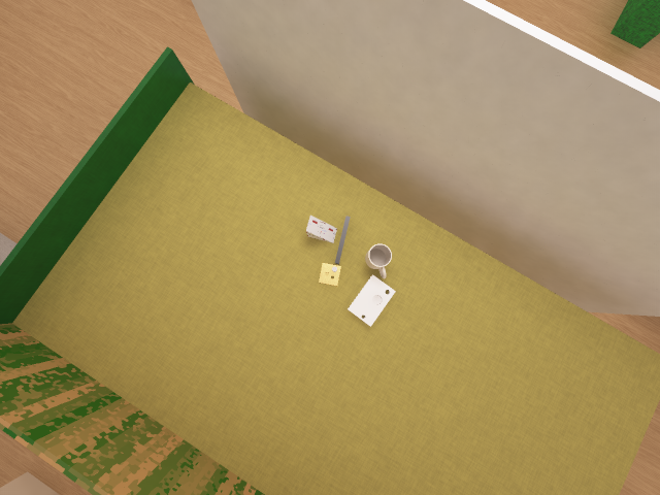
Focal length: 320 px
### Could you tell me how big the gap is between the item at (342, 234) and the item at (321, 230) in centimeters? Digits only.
1.9

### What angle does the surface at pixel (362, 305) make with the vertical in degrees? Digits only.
90

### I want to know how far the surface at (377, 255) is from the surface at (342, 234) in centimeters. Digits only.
13.9

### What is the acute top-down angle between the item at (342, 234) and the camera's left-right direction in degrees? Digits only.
77

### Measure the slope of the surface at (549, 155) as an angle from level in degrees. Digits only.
90

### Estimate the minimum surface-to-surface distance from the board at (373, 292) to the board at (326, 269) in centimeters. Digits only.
7.1

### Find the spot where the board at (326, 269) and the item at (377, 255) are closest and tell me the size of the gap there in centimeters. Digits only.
8.5

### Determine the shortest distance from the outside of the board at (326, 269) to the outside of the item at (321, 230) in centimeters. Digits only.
7.3

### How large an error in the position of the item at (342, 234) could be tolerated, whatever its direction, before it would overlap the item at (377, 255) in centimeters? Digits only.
8.2

